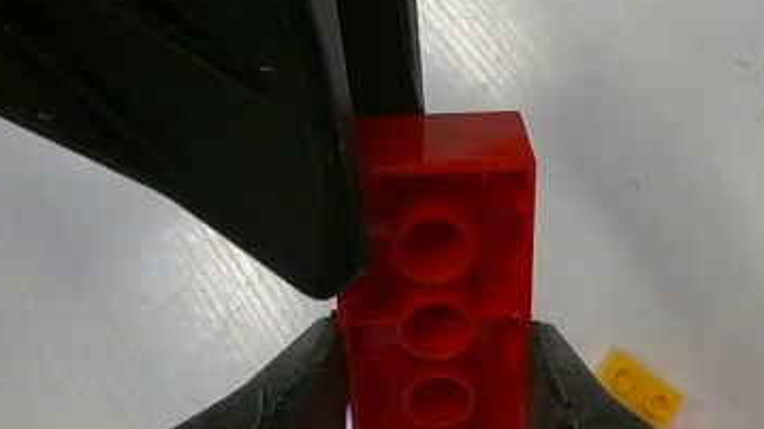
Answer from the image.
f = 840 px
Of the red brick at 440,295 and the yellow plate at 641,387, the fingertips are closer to the red brick.
